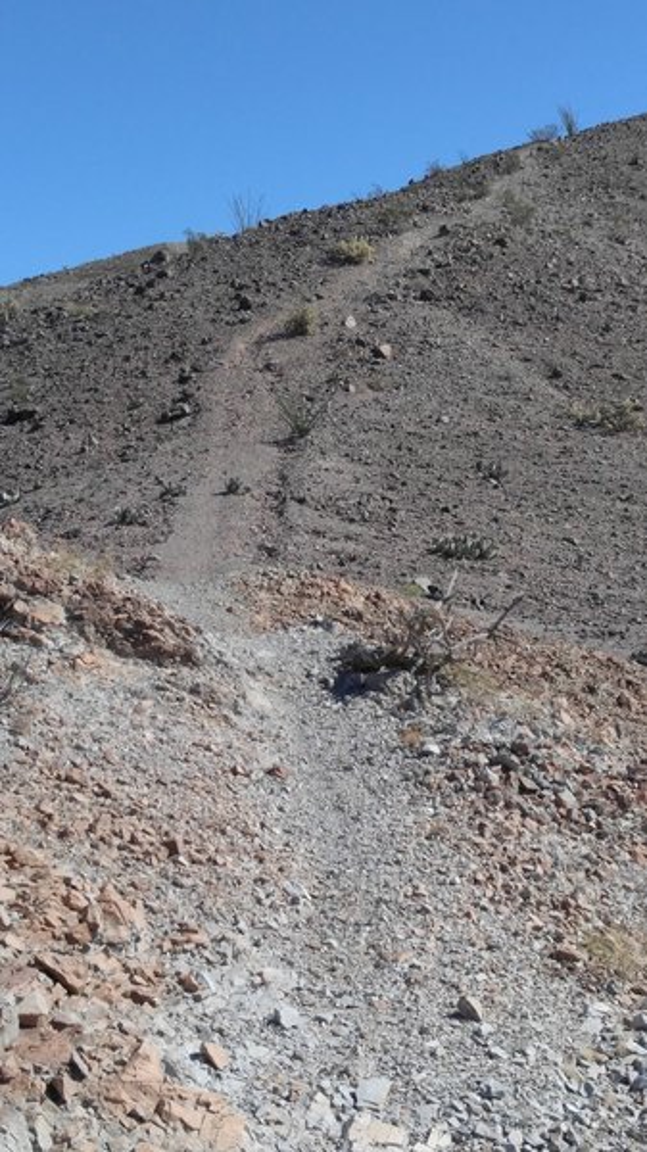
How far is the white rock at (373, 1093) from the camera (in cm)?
584.8
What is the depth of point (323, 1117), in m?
5.602
